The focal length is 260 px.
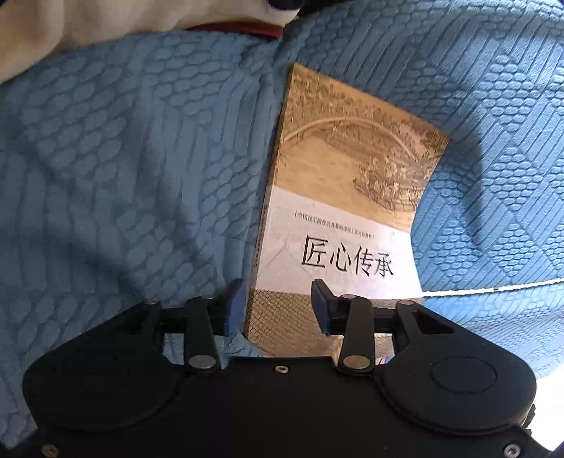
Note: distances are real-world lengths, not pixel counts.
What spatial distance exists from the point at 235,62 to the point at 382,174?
18.4 centimetres

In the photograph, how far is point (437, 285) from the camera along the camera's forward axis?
0.310 metres

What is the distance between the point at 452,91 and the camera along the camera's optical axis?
0.190 meters

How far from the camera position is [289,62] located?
0.210 m

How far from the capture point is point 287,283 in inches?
7.82

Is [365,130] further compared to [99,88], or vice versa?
[365,130]

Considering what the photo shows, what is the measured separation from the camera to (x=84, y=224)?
102 mm

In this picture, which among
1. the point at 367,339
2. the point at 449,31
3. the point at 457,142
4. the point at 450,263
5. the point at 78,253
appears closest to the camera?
the point at 367,339

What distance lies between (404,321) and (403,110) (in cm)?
22.6

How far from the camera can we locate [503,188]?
0.224 metres

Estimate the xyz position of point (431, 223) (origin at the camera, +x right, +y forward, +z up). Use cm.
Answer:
(18.4, 29.2, 0.0)

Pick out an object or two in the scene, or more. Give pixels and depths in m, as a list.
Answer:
- blue quilted bedspread [123,158]: 0.120 m
- paperback book [338,197]: 0.237 m

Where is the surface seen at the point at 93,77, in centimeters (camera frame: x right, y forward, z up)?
(-10.6, 9.6, 8.0)

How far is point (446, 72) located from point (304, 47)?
5.40 inches

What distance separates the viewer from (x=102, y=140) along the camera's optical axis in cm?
10.8

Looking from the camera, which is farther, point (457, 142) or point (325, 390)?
point (457, 142)

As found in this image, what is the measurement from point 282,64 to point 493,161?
24.7cm

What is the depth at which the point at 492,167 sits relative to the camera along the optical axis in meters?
0.219
